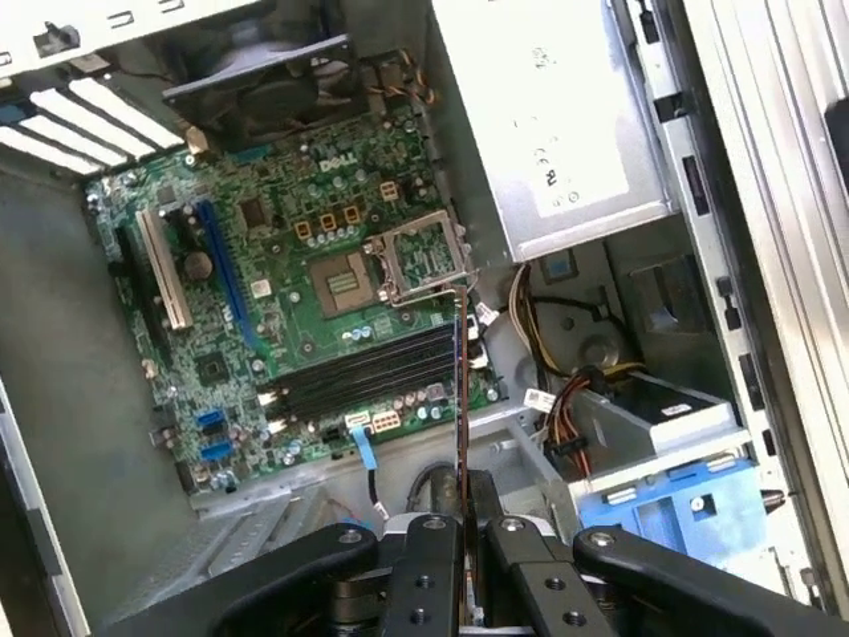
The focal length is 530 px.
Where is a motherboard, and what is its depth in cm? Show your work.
Location: (284, 271)
Endpoints: (136, 339), (466, 250)
Apparent span = √((466 - 136)² + (339 - 250)²) = 342 px
Real span ≈ 24.7 cm
Depth = focal length × real span / apparent span = 530 × 24.7 / 342 = 38.3 cm
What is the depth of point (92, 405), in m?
0.320
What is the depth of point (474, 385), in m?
0.386
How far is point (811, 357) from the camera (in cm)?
22.6
